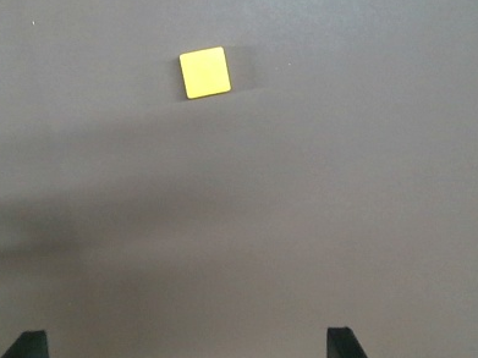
What distance is the yellow block at (205, 71) from the robot's fingertips? Round it. 41 centimeters.
